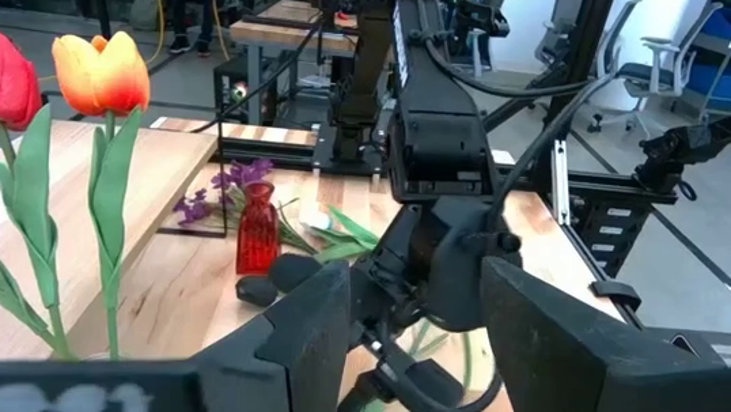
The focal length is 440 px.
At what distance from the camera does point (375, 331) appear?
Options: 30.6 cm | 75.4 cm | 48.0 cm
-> 30.6 cm
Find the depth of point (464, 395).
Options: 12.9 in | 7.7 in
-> 12.9 in
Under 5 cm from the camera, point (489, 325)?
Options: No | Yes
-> No
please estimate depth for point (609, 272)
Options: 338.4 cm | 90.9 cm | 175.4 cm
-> 90.9 cm
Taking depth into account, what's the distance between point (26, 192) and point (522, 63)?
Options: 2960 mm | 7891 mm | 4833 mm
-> 4833 mm
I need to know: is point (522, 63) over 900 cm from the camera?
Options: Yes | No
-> No
